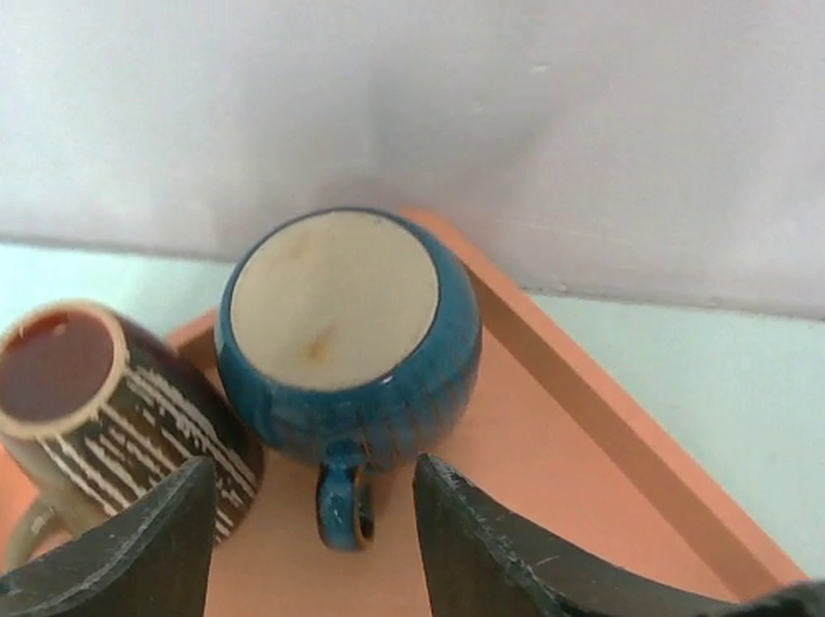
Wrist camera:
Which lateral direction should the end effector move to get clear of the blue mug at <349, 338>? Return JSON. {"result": "left"}
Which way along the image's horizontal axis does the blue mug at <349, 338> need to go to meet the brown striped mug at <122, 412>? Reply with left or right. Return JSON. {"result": "left"}
